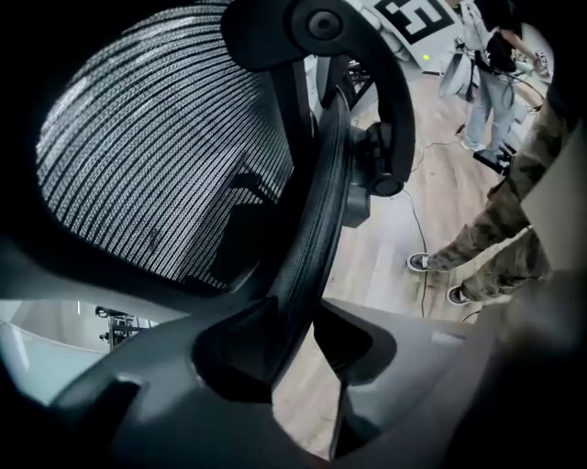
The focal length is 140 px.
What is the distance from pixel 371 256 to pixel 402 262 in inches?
7.70

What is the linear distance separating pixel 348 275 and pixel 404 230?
0.481 meters

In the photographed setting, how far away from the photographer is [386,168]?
0.108 m

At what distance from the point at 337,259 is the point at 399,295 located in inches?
17.90

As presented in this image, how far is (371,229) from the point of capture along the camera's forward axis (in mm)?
881

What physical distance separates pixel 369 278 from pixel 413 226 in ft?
1.508

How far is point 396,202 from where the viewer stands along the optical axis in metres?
0.850

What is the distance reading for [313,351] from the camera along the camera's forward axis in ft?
2.419

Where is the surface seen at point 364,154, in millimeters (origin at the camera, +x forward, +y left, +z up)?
(129, -76, 85)

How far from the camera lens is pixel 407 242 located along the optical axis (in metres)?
0.740

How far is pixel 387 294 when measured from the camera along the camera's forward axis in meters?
0.694

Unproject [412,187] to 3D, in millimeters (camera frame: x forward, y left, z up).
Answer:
(824, -884, 342)

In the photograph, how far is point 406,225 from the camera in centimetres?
77.4

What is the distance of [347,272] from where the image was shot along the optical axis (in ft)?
2.806

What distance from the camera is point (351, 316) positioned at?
0.061 m

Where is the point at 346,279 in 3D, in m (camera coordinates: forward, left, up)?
(0.840, -0.338, -0.305)
